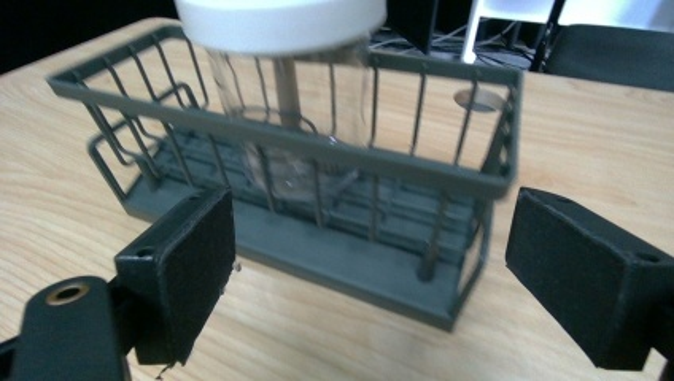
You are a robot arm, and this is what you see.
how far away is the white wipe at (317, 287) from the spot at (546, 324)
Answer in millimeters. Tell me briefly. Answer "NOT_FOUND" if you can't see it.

NOT_FOUND

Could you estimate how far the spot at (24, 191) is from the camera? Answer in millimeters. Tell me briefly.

Estimated at 270 mm.

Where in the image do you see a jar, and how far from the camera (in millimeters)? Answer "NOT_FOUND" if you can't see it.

(293, 111), 141 mm

